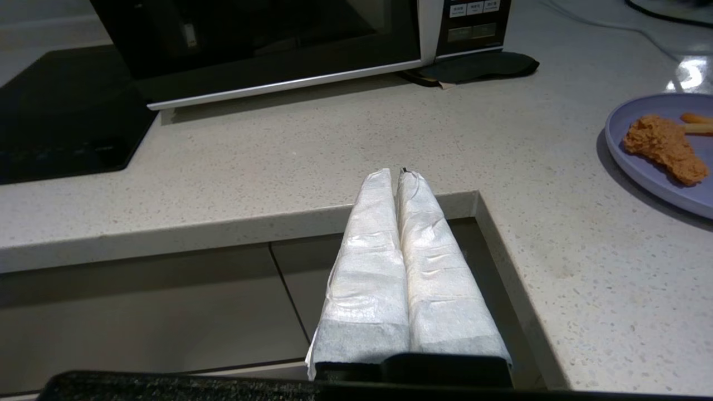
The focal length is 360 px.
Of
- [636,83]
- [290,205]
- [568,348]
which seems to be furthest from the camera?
[636,83]

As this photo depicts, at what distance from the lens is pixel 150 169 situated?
42.8 centimetres

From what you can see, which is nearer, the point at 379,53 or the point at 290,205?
the point at 290,205

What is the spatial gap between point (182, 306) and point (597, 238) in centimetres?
45.4

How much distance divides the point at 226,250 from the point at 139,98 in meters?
0.333

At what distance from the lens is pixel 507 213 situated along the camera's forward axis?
32.0 centimetres

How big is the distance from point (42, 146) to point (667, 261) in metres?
0.716

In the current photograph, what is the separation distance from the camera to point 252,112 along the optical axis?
0.493 meters

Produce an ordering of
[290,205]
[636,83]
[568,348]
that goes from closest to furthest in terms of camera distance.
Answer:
1. [568,348]
2. [290,205]
3. [636,83]

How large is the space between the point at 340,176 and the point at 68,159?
364 millimetres

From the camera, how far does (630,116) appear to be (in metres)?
0.383

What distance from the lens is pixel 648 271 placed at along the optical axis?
269 millimetres

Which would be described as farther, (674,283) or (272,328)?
(272,328)

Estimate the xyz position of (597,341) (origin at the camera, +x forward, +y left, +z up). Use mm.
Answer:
(238, -162, -95)

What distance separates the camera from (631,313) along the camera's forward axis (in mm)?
249

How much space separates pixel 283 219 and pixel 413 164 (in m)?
0.146

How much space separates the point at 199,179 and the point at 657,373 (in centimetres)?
42.7

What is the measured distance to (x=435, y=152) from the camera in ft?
1.283

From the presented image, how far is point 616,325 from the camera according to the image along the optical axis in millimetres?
244

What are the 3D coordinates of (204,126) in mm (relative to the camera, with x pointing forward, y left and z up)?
(481, 203, 98)

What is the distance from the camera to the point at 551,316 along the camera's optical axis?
0.253 metres

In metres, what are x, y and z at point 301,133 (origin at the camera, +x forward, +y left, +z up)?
(0.444, 0.068, 0.082)

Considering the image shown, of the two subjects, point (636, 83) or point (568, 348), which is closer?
point (568, 348)
